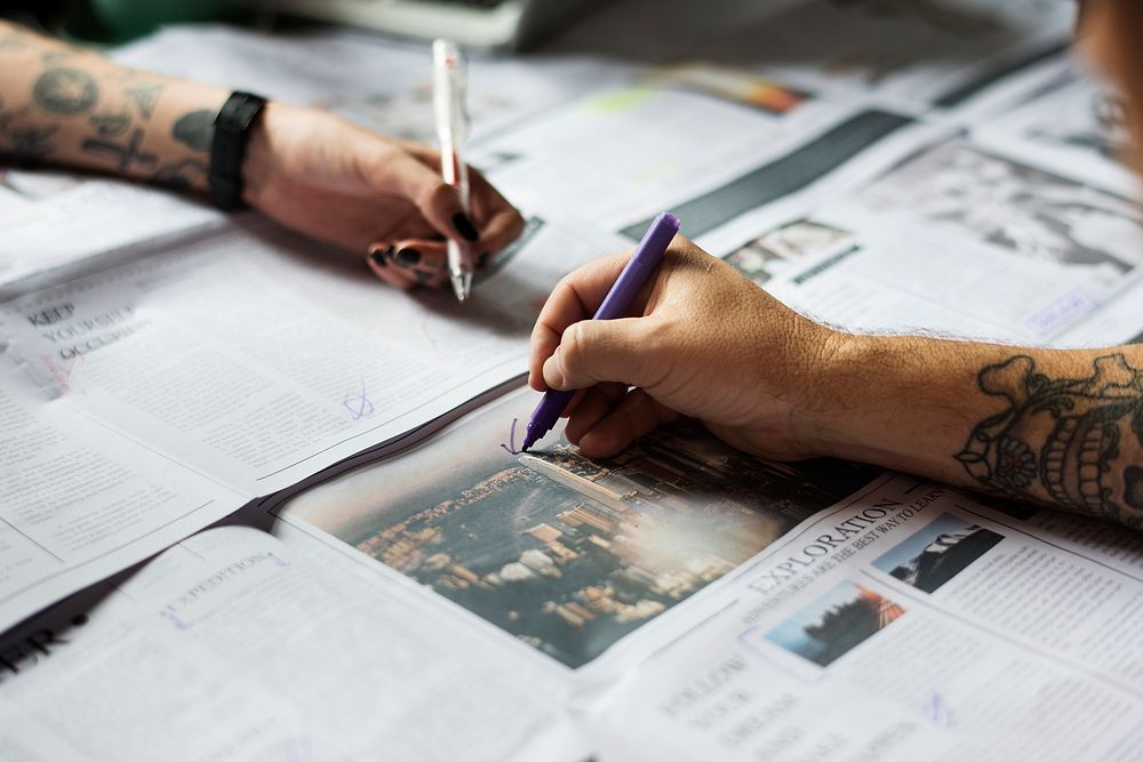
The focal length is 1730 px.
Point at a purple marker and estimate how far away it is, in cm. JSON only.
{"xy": [609, 312], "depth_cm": 77.9}
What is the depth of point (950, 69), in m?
1.145
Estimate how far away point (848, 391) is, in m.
0.754
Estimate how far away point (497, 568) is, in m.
0.714
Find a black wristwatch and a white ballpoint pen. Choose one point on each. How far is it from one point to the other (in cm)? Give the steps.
Black wristwatch: at (231, 147), depth ≈ 94.8 cm
White ballpoint pen: at (453, 150), depth ≈ 90.2 cm
Gap in the image plane ≈ 12.5 cm
Depth gap = 94.8 - 90.2 = 4.6 cm
Total distance = √(gap in the image plane² + depth gap²) = √(12.5² + 4.6²) = 13.3 cm
